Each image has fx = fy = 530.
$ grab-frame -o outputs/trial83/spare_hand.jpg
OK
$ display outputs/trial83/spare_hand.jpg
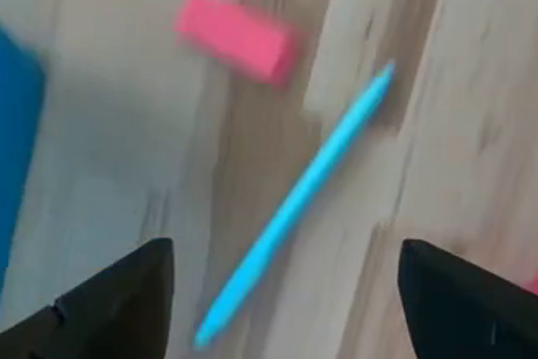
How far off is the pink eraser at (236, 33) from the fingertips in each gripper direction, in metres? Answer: left 0.015 m, then up 0.035 m, then forward 0.132 m
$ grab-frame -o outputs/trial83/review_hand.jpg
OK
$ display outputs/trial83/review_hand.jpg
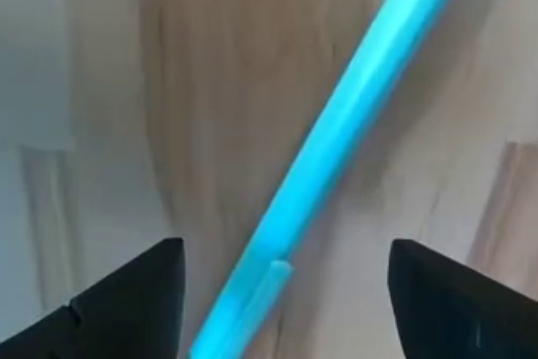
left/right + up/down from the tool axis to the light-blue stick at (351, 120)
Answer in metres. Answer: right 0.009 m, then up 0.031 m
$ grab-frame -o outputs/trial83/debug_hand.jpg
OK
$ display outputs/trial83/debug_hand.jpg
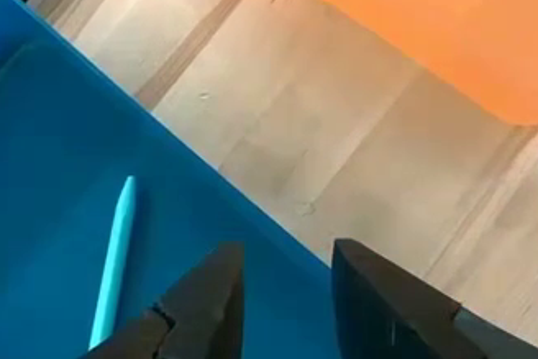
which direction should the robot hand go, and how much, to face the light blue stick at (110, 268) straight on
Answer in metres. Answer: left 0.073 m, then down 0.068 m
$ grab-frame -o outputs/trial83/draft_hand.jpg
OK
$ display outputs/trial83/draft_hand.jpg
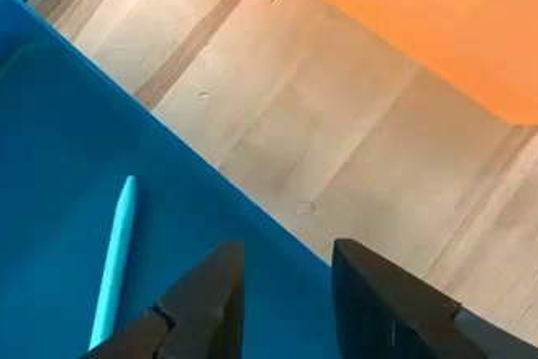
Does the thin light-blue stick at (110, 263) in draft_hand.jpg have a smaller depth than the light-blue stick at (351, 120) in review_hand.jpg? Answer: no
